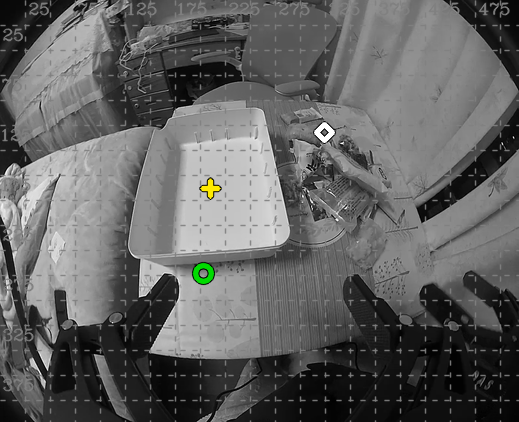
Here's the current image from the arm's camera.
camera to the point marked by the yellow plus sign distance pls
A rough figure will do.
Approx. 16 inches
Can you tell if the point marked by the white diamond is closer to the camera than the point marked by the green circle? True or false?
False
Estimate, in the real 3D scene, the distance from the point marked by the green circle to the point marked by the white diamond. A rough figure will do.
Approx. 18 inches
